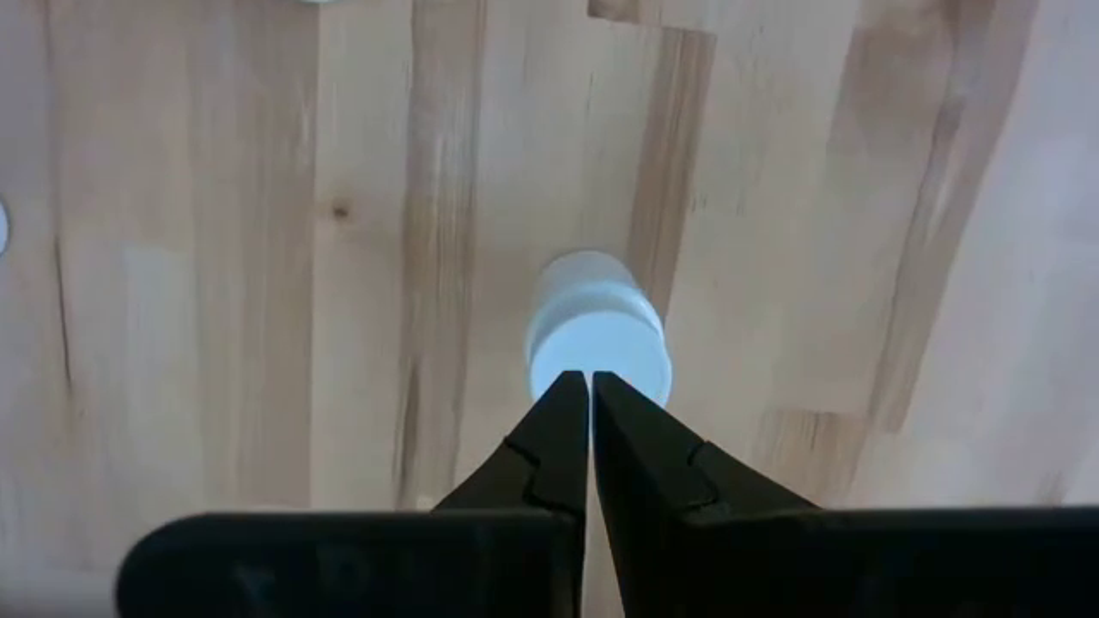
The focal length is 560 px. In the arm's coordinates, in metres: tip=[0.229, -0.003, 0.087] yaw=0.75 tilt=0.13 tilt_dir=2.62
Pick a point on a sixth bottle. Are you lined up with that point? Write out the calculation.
Sixth bottle: at (595, 337)
Spot straight below the gripper: (592, 359)
Offset right in the image ≈ 0.001 m
Offset up in the image ≈ 0.005 m
Image right, in the arm's axes = (cos(yaw), sin(yaw)) = (cos(0.75), sin(0.75)) = (0.732, 0.682)
Image up, in the arm's axes = (-sin(yaw), cos(yaw)) = (-0.682, 0.732)
Move = offset right × image right + offset up × image up = 0.001 × (0.732, 0.682) + 0.005 × (-0.682, 0.732) = (-0.003, 0.004) m
Target = tip + move = (0.229, -0.003) + (-0.003, 0.004) = (0.226, 0.001) m
Distance to move = √((-0.003)² + 0.004²) = 0.005 m
Lined up (within 0.02 m)? 0.005 < 0.02, so yes
